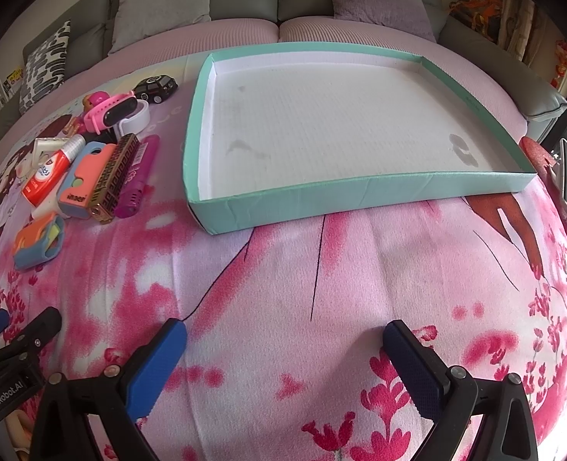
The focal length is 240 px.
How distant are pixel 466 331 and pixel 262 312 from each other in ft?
0.374

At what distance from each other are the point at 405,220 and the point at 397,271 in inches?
1.37

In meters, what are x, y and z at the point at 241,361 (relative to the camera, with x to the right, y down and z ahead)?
(-0.019, 0.057, 0.091)

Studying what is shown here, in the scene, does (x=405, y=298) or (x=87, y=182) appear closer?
(x=405, y=298)

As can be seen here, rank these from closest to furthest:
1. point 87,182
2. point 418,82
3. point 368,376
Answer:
point 368,376 → point 87,182 → point 418,82

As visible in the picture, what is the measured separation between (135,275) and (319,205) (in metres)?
0.107

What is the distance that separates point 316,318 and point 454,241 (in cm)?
10.0

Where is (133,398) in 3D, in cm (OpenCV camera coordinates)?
(-4.9, 5.3, 5.0)

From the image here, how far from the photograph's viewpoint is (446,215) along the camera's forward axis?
13.0cm

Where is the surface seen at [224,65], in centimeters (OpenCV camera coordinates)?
(-6.8, -19.6, 22.2)

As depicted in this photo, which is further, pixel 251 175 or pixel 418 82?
pixel 418 82

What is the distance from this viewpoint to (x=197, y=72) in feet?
0.807

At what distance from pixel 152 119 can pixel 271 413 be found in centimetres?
26.1

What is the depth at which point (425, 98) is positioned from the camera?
0.669 ft

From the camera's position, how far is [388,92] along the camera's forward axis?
20.2 cm

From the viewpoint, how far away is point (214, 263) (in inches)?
4.61

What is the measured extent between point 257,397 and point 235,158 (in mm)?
141

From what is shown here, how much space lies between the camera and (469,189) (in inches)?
5.00

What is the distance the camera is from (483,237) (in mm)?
120

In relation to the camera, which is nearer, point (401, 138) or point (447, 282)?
point (447, 282)

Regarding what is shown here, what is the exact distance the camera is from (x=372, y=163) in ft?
0.486

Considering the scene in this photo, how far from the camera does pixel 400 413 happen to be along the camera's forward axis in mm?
76

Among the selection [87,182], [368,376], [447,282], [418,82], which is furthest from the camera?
[418,82]
